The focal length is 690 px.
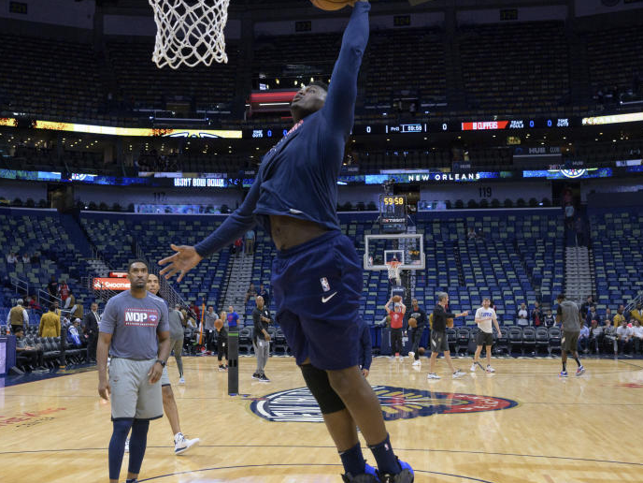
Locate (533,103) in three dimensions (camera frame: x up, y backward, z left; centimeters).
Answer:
(664, -3319, -1019)

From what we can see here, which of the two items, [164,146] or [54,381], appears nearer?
[54,381]

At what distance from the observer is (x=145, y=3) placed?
37.3 metres

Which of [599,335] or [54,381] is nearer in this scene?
[54,381]

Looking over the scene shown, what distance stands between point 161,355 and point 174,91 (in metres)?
32.2

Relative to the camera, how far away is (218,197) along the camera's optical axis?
36.0m

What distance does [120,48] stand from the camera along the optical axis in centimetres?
3644

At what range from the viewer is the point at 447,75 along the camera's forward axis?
1382 inches

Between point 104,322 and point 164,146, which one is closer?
point 104,322

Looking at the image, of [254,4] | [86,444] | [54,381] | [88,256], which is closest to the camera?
[86,444]

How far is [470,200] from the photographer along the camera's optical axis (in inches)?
1375

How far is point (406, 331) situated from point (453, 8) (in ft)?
67.4

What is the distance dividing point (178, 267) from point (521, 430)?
5.81m

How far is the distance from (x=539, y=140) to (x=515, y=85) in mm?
3730

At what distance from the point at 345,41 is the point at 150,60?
35616 millimetres

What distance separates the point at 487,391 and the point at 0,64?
30.1 meters

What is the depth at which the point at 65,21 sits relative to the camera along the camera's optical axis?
118ft

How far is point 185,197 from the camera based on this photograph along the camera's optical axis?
36.0 metres

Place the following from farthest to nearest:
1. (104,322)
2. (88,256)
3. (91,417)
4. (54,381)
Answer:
(88,256), (54,381), (91,417), (104,322)

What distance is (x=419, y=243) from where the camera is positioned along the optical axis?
90.0 feet

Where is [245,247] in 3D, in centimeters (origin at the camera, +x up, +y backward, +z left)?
(-29, -3259, 359)

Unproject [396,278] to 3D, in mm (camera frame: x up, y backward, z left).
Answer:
(-1336, -24944, -2724)

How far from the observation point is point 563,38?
34911 mm
